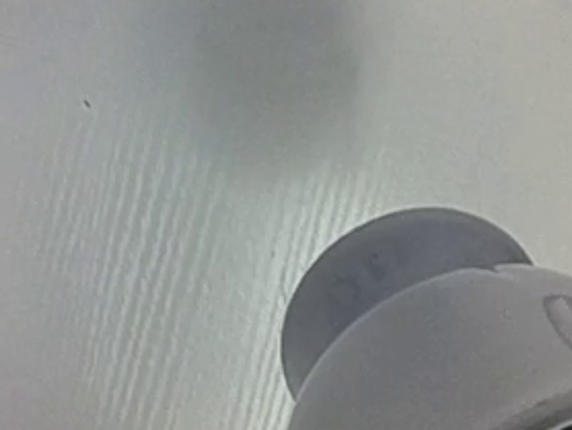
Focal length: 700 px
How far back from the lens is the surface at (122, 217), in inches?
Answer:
Around 10.5 inches.
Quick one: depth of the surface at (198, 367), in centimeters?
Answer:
Around 28.8 centimeters.
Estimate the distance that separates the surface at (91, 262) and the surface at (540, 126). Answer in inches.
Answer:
Around 7.5 inches.
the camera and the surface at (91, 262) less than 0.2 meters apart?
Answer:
No.
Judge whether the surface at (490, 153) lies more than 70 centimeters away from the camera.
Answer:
No.
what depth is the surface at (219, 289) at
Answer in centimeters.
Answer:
Around 27.9 centimeters.
